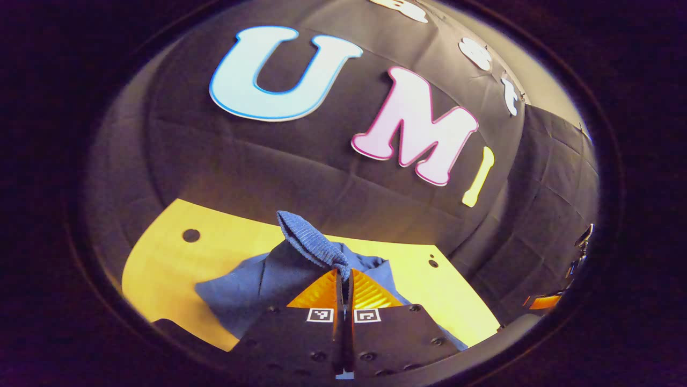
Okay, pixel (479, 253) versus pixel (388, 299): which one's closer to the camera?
pixel (388, 299)

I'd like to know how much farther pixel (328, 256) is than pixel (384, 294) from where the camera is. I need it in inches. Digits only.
2.2

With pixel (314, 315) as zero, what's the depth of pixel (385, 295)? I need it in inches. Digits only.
0.9

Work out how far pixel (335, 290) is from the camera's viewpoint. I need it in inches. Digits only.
3.8

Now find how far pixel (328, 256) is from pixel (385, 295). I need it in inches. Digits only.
2.8

